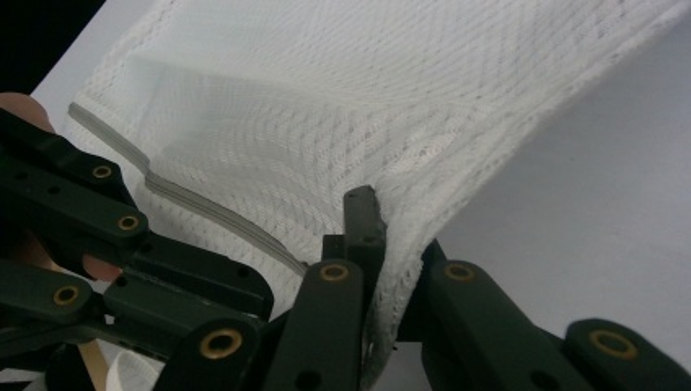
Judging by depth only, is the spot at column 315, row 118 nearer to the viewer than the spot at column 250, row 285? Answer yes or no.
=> no
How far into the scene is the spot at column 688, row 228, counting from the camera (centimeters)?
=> The depth is 10.5cm.
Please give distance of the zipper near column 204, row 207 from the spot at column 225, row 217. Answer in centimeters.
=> 1.7cm
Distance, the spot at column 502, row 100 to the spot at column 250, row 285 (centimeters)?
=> It comes to 10.3cm.
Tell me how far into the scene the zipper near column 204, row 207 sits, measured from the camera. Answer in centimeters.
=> 18.1cm from the camera.
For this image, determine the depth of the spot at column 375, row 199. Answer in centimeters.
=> 9.8cm.
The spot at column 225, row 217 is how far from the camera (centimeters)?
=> About 17.2cm.
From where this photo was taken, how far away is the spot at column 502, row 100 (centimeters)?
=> Close to 12.3cm.
